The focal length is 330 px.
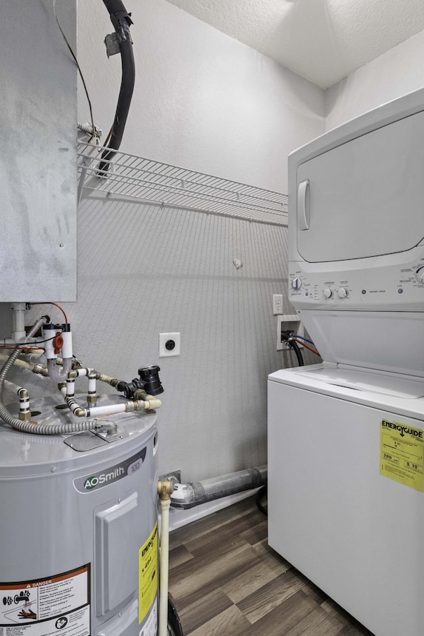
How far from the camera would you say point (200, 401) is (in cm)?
170

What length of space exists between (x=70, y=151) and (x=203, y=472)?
5.00 ft

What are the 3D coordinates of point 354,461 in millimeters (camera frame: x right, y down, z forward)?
(461, 464, 1087)

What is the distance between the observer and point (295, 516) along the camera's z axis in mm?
1303

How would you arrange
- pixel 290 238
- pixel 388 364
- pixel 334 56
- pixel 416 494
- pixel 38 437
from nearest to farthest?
pixel 38 437 < pixel 416 494 < pixel 388 364 < pixel 290 238 < pixel 334 56

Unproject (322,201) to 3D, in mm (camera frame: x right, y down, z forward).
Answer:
(441, -469, 1352)

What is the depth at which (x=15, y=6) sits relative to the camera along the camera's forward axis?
769 millimetres

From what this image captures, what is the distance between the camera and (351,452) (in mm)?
1094

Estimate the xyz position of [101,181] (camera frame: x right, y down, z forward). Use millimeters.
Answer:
(-460, -563, 1380)

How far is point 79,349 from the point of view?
1.34 m

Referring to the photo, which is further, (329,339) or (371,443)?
(329,339)

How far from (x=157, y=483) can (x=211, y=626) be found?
2.11 feet

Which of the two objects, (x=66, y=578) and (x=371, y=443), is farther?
(x=371, y=443)

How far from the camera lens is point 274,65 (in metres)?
1.96

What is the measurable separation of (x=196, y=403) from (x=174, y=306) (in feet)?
1.64

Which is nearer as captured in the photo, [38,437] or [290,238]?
[38,437]

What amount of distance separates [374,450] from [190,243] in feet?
3.81

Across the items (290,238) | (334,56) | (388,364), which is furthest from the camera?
(334,56)

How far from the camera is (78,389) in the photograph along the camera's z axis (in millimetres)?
1314

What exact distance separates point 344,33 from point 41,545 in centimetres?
247

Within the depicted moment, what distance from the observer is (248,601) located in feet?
4.00

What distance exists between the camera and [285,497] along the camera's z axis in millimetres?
1343

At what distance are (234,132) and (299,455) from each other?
1624 mm
